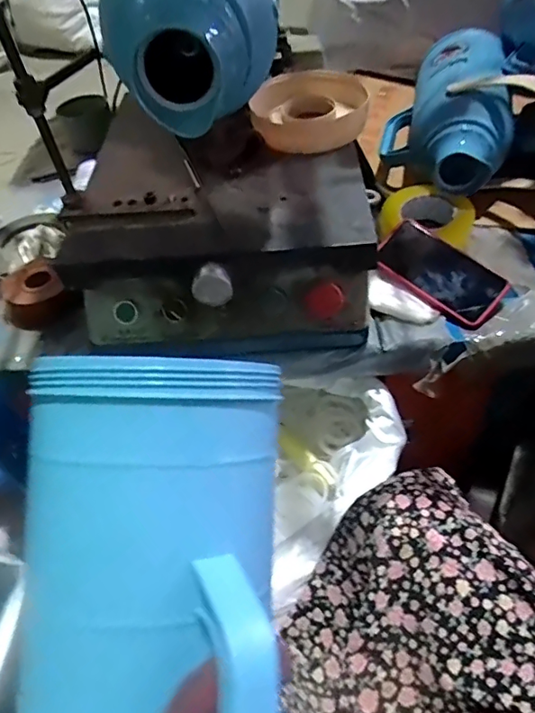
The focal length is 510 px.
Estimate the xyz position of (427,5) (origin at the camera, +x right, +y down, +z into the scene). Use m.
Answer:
(0.293, -0.644, 0.931)

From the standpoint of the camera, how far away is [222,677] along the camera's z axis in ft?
0.78

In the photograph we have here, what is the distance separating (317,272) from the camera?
1.884 ft

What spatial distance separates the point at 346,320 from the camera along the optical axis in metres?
0.61

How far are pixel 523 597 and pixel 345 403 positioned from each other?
14.54 inches

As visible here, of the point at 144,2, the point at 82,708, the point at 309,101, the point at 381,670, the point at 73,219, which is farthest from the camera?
the point at 309,101

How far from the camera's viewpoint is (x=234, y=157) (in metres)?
0.64

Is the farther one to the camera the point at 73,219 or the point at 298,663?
the point at 73,219

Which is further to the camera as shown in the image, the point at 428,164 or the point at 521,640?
the point at 428,164

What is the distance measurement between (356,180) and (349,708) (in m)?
0.53

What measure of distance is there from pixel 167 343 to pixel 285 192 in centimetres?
23.4

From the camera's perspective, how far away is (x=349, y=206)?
558 millimetres

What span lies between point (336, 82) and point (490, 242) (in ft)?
1.01

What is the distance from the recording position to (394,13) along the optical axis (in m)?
1.00

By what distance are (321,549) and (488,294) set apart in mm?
373

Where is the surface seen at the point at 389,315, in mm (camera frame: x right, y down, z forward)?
(158, -53, 658)

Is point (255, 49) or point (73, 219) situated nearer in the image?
point (255, 49)

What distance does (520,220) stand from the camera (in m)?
0.75

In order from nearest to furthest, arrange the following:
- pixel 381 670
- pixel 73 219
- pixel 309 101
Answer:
1. pixel 381 670
2. pixel 73 219
3. pixel 309 101

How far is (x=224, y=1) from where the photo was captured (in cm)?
37.5

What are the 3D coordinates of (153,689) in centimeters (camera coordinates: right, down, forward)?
(-5.8, 16.8, 25.7)

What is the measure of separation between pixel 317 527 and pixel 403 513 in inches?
4.81

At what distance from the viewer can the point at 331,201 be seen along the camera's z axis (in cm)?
57.5
